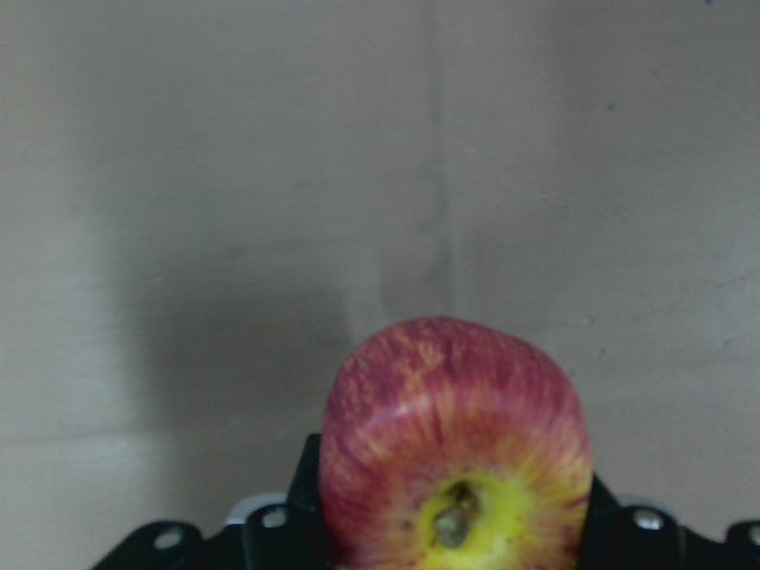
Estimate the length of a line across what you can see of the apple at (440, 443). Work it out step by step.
Real size ≈ 5.9 cm
Endpoints: (321, 443), (588, 443)
Size in pixels = 588 - 321 = 267 px
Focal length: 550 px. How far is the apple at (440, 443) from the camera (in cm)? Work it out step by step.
Depth = focal length * real size / size in pixels = 550 * 5.9 / 267 = 12.2 cm
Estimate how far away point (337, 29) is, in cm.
17.9
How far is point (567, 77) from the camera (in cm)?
18.5
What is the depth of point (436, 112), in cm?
18.5
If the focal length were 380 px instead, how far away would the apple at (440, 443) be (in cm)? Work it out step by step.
Depth = focal length * real size / size in pixels = 380 * 5.9 / 267 = 8.4 cm
